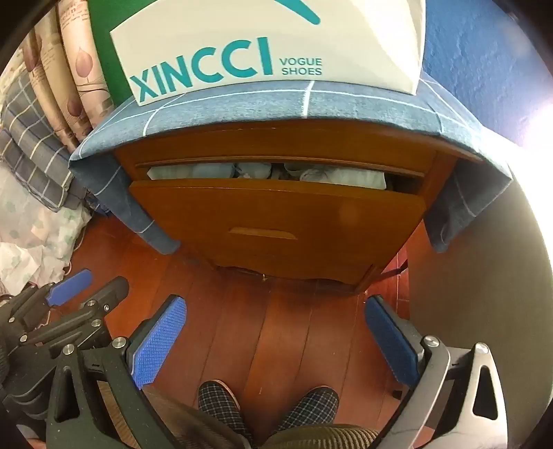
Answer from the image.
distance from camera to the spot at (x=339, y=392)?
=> Depth: 16.7 inches.
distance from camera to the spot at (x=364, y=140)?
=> Depth: 7.0 inches.
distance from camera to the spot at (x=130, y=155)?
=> Depth: 9.6 inches.
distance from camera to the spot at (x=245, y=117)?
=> Depth: 5.0 inches.
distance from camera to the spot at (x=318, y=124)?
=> Depth: 6.8 inches.
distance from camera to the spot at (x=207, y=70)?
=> Depth: 5.9 inches.
